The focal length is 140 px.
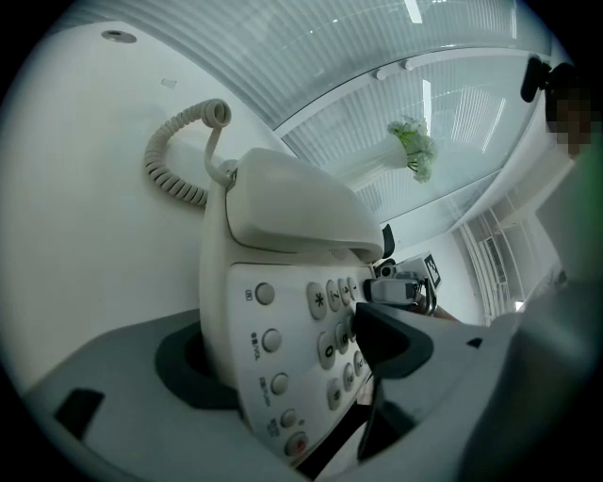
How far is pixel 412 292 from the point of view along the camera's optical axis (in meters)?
0.151

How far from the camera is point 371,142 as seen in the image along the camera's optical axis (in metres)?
0.434

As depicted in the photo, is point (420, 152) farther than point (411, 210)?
No

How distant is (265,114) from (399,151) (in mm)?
338

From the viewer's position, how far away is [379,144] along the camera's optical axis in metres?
0.233

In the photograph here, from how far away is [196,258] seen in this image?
89mm

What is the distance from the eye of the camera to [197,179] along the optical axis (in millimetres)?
107

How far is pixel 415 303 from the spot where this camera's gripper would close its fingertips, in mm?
162

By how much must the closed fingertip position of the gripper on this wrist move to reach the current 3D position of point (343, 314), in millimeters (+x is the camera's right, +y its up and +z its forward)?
(28, -13, 3)

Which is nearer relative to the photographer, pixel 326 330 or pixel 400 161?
pixel 326 330

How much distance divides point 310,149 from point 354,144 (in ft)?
0.540

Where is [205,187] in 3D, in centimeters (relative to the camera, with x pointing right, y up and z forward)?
(-9.0, 4.8, 11.3)

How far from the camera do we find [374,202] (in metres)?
0.814

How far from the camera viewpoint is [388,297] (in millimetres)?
134

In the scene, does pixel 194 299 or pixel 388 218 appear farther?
pixel 388 218

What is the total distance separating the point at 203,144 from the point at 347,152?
1.628 ft

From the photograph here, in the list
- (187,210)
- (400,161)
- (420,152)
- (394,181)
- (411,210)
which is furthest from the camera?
(411,210)

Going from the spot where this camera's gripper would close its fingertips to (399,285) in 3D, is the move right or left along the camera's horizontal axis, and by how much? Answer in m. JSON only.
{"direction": "right", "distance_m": 0.106}

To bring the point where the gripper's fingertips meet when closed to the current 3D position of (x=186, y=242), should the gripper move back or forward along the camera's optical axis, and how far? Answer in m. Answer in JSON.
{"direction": "back", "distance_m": 0.024}

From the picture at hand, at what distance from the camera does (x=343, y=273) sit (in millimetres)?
129

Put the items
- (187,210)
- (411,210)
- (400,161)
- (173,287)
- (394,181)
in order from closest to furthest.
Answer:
(173,287) → (187,210) → (400,161) → (394,181) → (411,210)

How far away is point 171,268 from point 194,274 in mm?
16

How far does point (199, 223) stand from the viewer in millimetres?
99

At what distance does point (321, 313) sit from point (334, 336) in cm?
2.5

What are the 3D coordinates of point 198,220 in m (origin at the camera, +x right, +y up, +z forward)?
(-0.083, 0.015, 0.099)

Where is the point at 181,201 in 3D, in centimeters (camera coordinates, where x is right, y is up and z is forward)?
(-9.4, 2.9, 8.9)

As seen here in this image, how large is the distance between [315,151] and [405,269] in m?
0.455
